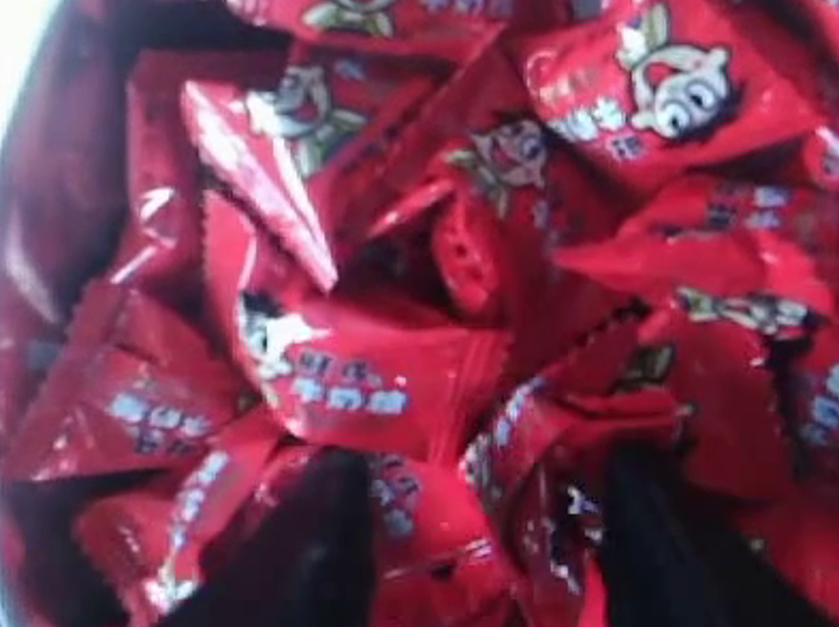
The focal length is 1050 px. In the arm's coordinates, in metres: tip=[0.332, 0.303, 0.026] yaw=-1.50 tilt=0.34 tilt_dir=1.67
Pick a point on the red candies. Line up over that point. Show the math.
Red candies: at (671, 79)
Going straight down, the gripper lands at: (511, 491)
Error right in the image ≈ 0.014 m
Error up in the image ≈ 0.049 m
Image right, in the arm's axes = (cos(yaw), sin(yaw)) = (cos(-1.50), sin(-1.50)) = (0.071, -0.997)
Image up, in the arm's axes = (-sin(yaw), cos(yaw)) = (0.997, 0.071)
Move = error right × image right + error up × image up = 0.014 × (0.071, -0.997) + 0.049 × (0.997, 0.071) = (0.050, -0.010) m
Goal = tip + move = (0.332, 0.303) + (0.050, -0.010) = (0.382, 0.293) m
Length of the move = √(0.050² + (-0.010)²) = 0.051 m
Lined up to begin with (within 0.02 m)? 0.051 ≥ 0.02, so no
